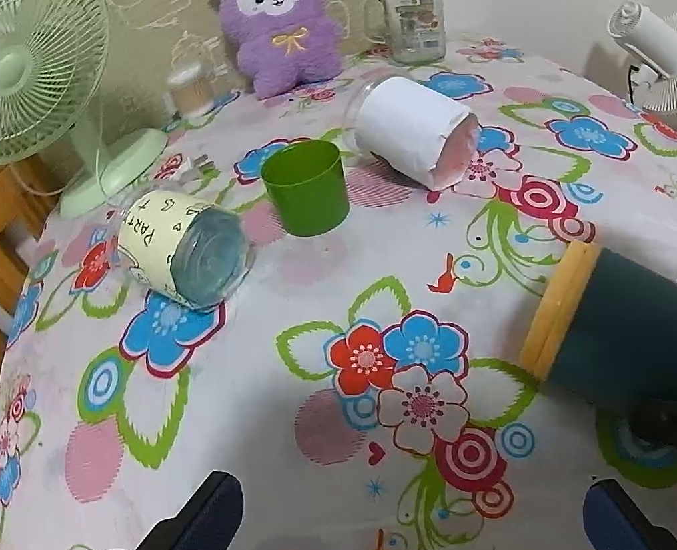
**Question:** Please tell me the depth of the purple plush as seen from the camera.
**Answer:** Estimated at 45.6 cm.

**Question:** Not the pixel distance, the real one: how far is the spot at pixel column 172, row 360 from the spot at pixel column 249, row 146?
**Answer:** I get 25.6 cm.

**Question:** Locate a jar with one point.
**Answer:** column 411, row 13

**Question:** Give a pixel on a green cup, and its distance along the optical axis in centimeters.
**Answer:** column 305, row 185, 24.6 cm

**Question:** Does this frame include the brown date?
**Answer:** no

